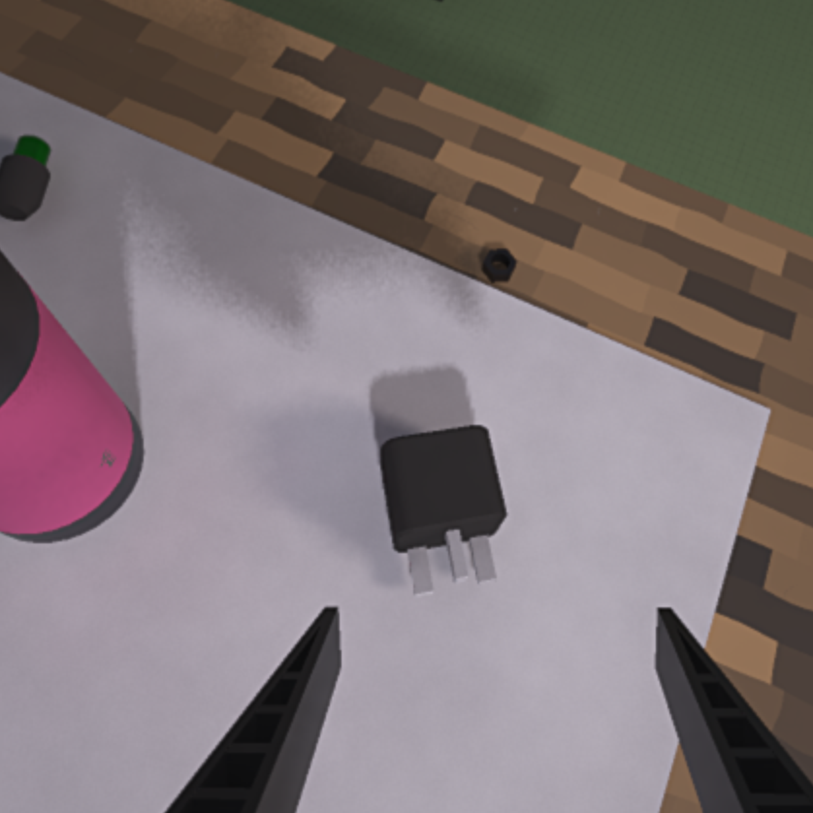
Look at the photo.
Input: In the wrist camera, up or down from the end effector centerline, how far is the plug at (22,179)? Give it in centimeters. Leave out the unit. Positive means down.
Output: -9.1
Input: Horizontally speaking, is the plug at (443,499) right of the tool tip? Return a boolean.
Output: false
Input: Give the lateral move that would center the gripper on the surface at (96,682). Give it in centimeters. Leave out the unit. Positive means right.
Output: -12.8
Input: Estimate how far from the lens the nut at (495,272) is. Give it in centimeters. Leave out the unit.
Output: 32.4
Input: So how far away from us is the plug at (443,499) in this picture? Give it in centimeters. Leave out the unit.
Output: 24.9
